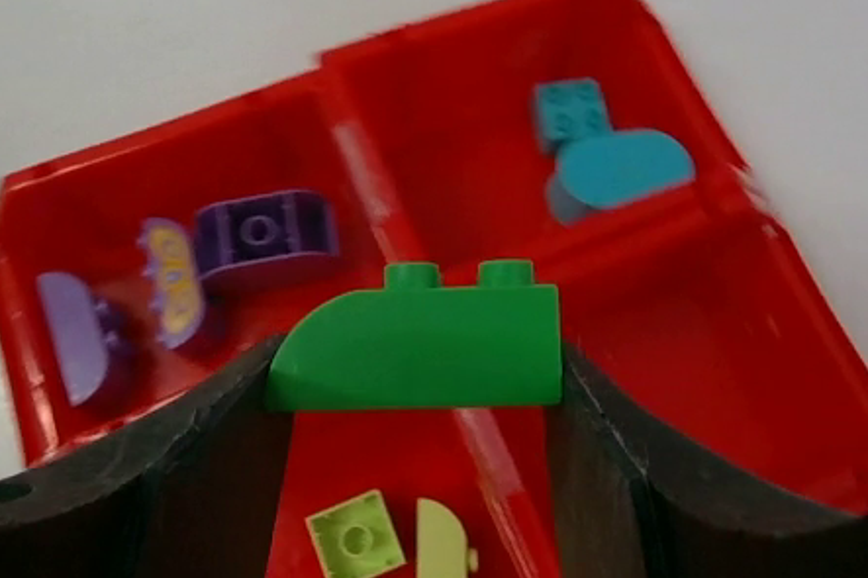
Ignoring how they appear in the image, which is smaller: the purple brick at (265, 240) or the pale yellow lego at (443, 557)?
pale yellow lego
To bring the purple brick at (265, 240) to the red tray at (692, 298), should the robot move it toward the left or the right side of the image?
right
Which way, left or right, should the red tray at (692, 298) be dragged across the image to reach the green lego at (410, 343)?
left
In the camera image, is the pale yellow lego at (443, 557) up or down from the purple brick at (265, 240)?
down
